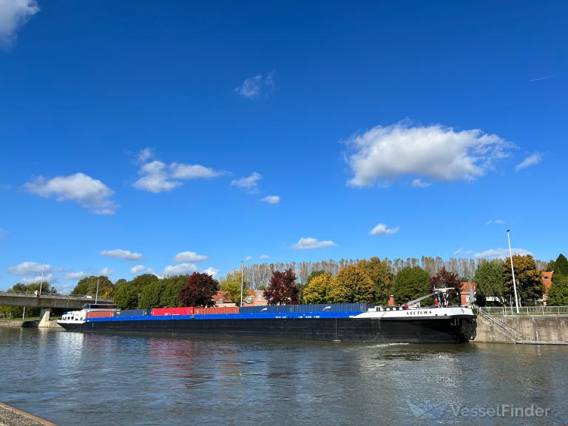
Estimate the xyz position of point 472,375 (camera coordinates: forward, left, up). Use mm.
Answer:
(22344, -10603, -9145)

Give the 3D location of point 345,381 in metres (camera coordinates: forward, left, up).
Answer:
(21.06, -3.24, -8.97)

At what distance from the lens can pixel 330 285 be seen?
7938cm

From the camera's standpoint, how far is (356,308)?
47.1 metres

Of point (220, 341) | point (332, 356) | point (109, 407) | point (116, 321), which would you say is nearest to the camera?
point (109, 407)

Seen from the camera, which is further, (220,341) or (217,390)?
(220,341)

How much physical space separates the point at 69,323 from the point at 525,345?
260 ft

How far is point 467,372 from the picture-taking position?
23312 millimetres

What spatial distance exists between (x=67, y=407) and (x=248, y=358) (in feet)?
54.8

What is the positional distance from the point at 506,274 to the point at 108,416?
202 ft

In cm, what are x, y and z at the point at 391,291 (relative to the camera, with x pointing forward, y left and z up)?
(7931, -2152, -1575)

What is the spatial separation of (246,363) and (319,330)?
20.2m

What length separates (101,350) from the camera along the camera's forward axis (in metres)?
40.6

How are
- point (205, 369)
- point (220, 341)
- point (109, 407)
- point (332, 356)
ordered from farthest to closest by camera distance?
point (220, 341) > point (332, 356) > point (205, 369) > point (109, 407)

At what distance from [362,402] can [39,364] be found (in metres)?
25.4

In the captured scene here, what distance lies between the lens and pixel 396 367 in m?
25.3

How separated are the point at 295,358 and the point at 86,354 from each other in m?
20.0

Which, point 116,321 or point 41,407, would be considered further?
point 116,321

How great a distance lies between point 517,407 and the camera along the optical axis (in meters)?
15.6

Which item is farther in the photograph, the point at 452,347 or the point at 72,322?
the point at 72,322

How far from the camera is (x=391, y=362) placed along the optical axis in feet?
91.6

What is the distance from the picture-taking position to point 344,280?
243 ft

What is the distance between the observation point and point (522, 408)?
50.5 feet
